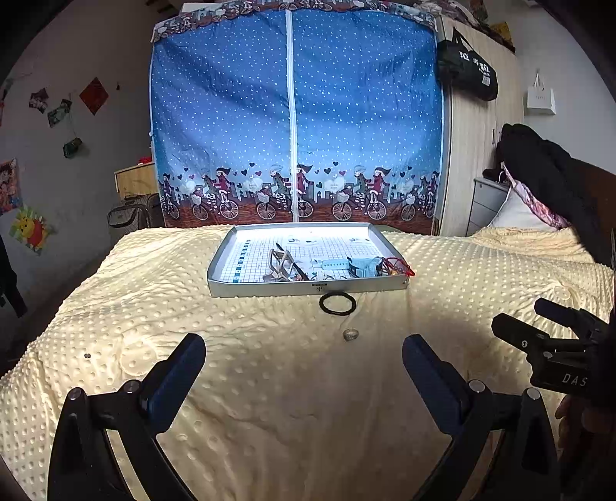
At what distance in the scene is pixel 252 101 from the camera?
3.053 feet

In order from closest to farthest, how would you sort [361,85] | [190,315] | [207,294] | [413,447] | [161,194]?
[413,447], [190,315], [207,294], [361,85], [161,194]

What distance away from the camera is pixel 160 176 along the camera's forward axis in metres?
1.095

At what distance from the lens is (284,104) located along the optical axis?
93.6 centimetres

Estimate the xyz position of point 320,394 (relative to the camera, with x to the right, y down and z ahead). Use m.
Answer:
(0.014, 0.148, 0.212)

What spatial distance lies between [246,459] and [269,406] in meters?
0.071

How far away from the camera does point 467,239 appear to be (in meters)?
0.744

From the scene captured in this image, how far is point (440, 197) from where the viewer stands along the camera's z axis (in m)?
1.200

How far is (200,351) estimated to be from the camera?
92mm

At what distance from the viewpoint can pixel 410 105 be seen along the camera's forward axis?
923 mm

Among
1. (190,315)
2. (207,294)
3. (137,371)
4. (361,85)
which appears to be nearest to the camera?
(137,371)

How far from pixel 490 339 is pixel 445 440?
0.643ft

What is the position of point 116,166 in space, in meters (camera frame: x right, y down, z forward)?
(-2.035, -0.956, 1.819)

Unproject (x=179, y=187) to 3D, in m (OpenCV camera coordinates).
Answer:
(-0.679, -0.346, 1.106)

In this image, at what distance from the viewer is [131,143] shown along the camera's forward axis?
1977 millimetres

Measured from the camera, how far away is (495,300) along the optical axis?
1.102 ft

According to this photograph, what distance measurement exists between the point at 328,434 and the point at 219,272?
13.62 inches

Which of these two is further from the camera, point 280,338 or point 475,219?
point 475,219

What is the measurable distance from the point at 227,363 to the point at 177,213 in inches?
47.13

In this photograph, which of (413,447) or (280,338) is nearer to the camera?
(413,447)

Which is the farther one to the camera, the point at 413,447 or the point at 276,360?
the point at 276,360

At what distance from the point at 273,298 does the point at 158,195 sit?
1.271 m

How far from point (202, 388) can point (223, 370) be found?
0.034m
